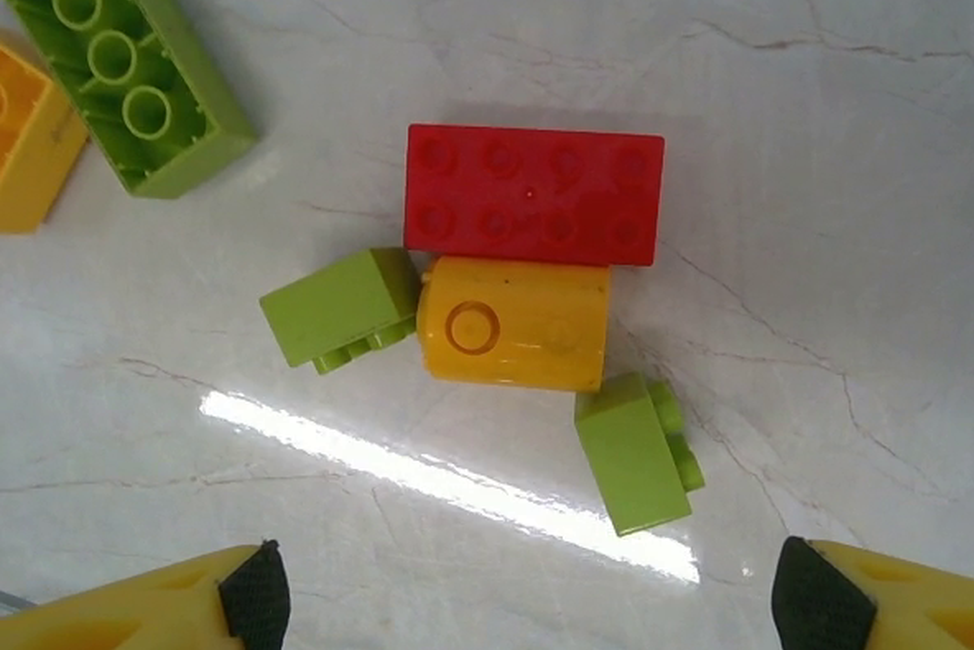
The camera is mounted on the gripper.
To avoid the green brick at x=119, y=43, the gripper should sidestep right.
The green brick at x=119, y=43 is the target; the vertical direction the studded yellow block at x=499, y=321 needs to travel in the image is up.
The studded yellow block at x=499, y=321, when compared with the green brick at x=119, y=43 in the photo, sits on the right.
